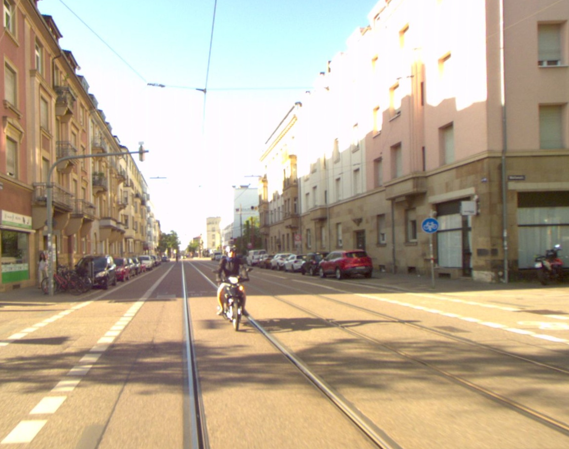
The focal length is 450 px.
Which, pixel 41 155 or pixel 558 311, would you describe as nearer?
pixel 558 311

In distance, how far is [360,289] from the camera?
1899 cm

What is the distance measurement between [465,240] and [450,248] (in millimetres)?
1249

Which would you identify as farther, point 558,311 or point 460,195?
point 460,195

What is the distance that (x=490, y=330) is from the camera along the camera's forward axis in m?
9.85

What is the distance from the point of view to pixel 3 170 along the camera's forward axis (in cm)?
1719

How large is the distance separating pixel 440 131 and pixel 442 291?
888 cm

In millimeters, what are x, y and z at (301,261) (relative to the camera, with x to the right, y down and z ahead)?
(934, 2872, 35642)

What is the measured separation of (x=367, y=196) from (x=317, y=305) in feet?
64.0

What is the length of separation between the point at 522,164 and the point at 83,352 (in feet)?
62.6

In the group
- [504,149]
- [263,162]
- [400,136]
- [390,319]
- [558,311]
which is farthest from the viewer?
[263,162]

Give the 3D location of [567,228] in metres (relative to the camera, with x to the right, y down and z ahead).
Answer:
(10.97, 0.29, 21.41)

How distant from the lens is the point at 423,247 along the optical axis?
25282 millimetres

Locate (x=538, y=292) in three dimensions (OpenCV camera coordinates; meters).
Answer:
(8.24, 2.38, 17.55)

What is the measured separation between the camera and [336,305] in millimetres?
13703

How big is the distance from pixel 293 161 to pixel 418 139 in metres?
25.3

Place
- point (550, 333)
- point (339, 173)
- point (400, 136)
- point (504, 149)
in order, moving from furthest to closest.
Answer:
point (339, 173) → point (400, 136) → point (504, 149) → point (550, 333)

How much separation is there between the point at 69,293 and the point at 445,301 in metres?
13.1

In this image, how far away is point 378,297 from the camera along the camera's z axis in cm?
1596

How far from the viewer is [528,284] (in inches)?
772

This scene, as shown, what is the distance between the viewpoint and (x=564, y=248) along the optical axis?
21.4 metres

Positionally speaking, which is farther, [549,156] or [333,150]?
[333,150]

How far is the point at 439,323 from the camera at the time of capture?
419 inches
